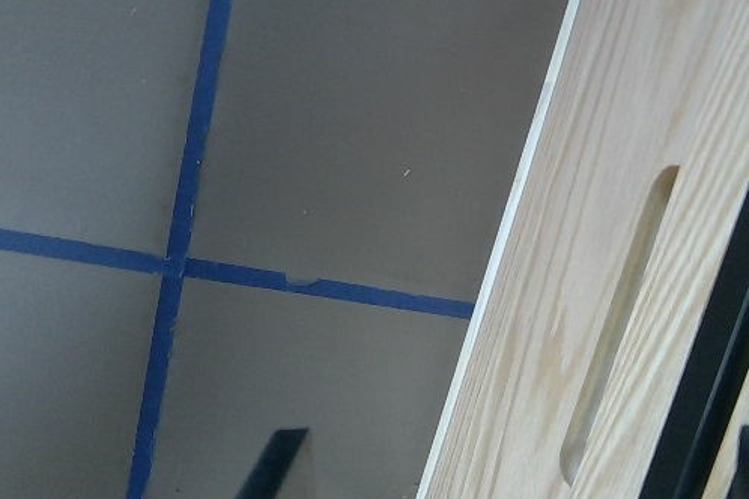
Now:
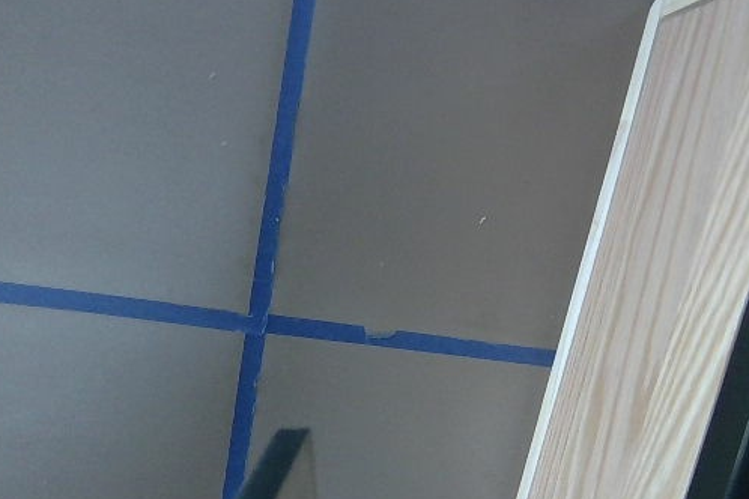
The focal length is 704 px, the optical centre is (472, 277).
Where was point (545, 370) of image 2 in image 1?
[462, 322]
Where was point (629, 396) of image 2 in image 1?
[539, 342]
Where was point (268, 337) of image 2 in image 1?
[186, 280]
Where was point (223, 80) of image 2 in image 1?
[144, 15]
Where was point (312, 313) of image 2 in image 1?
[232, 258]
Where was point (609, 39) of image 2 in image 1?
[536, 1]
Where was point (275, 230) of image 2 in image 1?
[196, 172]
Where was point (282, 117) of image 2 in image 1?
[204, 58]
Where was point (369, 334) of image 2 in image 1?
[290, 281]
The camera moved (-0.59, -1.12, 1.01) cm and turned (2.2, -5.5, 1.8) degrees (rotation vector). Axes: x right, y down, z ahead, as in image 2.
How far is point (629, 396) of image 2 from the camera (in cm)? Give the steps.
Match in image 1: (539, 342)
Lens distortion: small
With the camera's turn undone = (539, 342) rotated by (-2.2, 5.5, -1.8) degrees = (611, 367)
Disparity in y = 367 - 396 = -29 px
Pixels from centre = 367 - 277 = 90 px
Depth = (focal length * move down - pixels from centre * move ahead) / disparity = (704 * (-1.12) - 90 * 1.01) / (-29) = (-788.48 - 90.9) / (-29) = -879.38 / (-29) = 30.3 cm
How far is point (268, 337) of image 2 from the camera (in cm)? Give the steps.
Match in image 1: (186, 280)
Lens distortion: small
With the camera's turn undone = (186, 280) rotated by (-2.2, 5.5, -1.8) degrees = (262, 314)
Disparity in y = 314 - 337 = -23 px
Pixels from centre = 314 - 277 = 37 px
Depth = (focal length * move down - pixels from centre * move ahead) / disparity = (704 * (-1.12) - 37 * 1.01) / (-23) = (-788.48 - 37.37) / (-23) = -825.85 / (-23) = 35.9 cm
